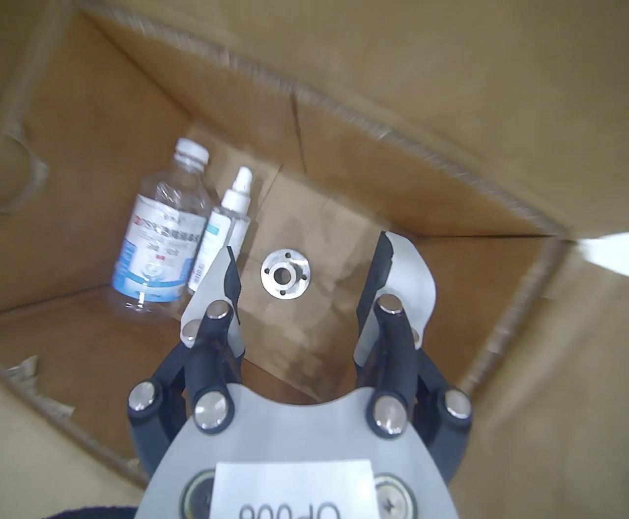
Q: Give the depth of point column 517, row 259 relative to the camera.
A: 11.4 cm
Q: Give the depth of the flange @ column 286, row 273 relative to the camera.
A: 26.8 cm
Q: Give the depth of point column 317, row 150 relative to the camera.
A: 16.3 cm
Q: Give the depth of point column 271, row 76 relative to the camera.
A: 10.5 cm
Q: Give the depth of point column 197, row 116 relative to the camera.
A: 24.0 cm
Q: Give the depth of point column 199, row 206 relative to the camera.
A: 23.2 cm
